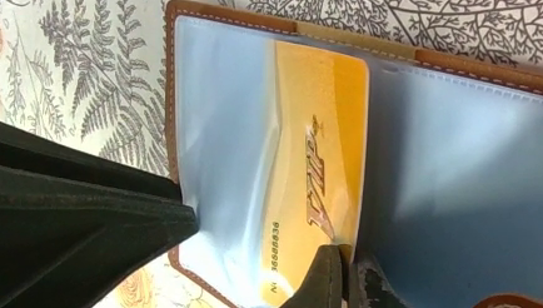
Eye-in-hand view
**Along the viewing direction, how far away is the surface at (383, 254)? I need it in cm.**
13.8

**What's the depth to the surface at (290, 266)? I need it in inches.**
6.7

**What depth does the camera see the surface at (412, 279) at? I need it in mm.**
132

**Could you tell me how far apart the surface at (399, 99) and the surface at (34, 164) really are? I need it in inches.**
4.5

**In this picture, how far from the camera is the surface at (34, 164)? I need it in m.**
0.177

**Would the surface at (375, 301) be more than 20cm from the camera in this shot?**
No

